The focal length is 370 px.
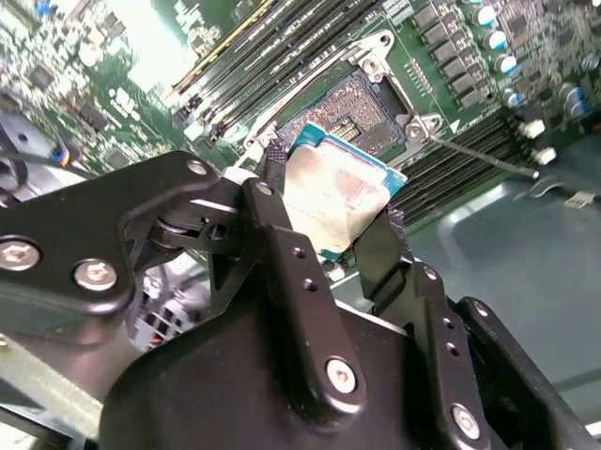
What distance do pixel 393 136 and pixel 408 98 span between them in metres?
0.023

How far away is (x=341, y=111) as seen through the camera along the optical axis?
0.696ft

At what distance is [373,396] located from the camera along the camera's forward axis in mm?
70

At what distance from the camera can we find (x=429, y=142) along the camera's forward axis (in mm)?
225

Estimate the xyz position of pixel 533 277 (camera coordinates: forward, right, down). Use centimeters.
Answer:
(18.6, 11.8, 2.8)

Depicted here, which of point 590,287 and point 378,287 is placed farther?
point 590,287

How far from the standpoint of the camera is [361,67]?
196 mm

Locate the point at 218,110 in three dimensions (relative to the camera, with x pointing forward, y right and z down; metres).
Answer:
(0.212, -0.046, -0.065)

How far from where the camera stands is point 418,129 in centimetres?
21.4

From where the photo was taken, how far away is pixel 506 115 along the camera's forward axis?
0.205 m

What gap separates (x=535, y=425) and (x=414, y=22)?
0.181 metres

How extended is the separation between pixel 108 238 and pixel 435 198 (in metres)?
0.216

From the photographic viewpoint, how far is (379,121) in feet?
0.704

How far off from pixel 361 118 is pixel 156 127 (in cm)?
12.1

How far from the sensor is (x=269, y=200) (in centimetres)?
10.5

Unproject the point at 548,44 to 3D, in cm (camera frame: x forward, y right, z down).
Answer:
(19.4, 13.1, -9.4)

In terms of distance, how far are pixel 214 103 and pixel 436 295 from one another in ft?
0.527

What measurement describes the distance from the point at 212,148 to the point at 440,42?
140mm

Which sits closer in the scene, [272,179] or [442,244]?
[272,179]

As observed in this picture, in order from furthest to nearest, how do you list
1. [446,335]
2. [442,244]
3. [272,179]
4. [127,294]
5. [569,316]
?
[442,244]
[569,316]
[272,179]
[446,335]
[127,294]

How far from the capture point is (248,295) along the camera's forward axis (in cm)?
9.2

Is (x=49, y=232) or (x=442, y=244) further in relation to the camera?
(x=442, y=244)

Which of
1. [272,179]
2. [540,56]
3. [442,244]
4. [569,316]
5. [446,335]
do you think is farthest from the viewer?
[442,244]
